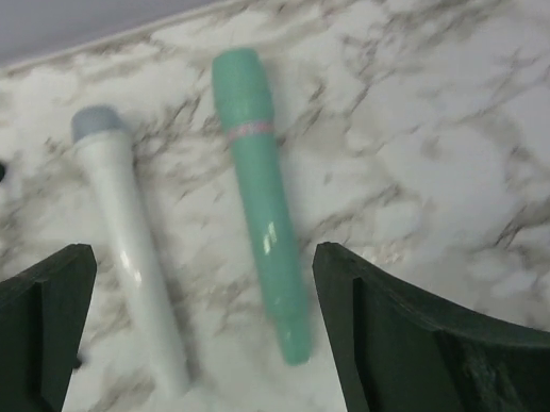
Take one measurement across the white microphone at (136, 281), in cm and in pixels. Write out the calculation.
True size ≈ 23.2 cm
Opposite edges: (93, 107), (164, 391)
Size in pixels = √((164 − 93)² + (391 − 107)²) = 293 px
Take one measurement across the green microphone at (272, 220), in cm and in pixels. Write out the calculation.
True size ≈ 23.3 cm
Opposite edges: (230, 50), (307, 360)
Size in pixels = √((307 − 230)² + (360 − 50)²) = 319 px
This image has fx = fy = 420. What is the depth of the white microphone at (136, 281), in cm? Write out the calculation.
Distance = focal length × true size ÷ size in pixels = 420 × 23.2 ÷ 293 = 33.3 cm
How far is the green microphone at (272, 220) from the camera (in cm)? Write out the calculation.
Distance = focal length × true size ÷ size in pixels = 420 × 23.3 ÷ 319 = 30.7 cm
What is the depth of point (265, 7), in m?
0.36
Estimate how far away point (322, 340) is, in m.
0.31
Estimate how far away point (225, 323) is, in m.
0.33
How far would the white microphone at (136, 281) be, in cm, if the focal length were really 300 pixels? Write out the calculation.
Distance = focal length × true size ÷ size in pixels = 300 × 23.2 ÷ 293 = 23.8 cm
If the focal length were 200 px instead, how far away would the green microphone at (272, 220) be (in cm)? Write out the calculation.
Distance = focal length × true size ÷ size in pixels = 200 × 23.3 ÷ 319 = 14.6 cm
